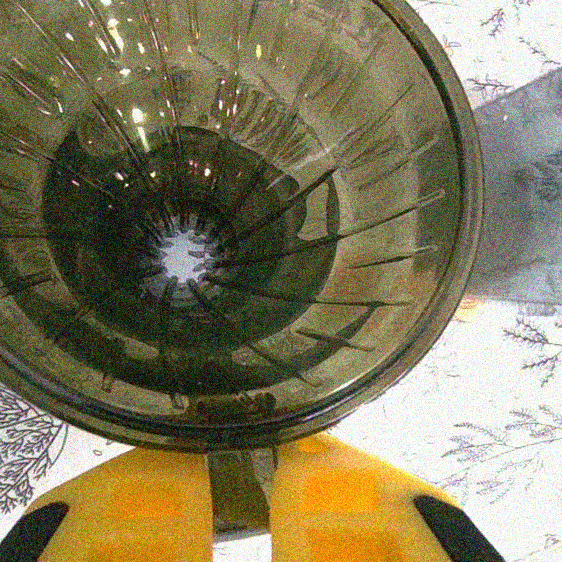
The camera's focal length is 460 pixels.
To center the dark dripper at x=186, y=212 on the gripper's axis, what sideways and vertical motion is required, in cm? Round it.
left: 2 and up: 3

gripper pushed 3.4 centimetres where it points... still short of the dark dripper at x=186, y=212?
yes

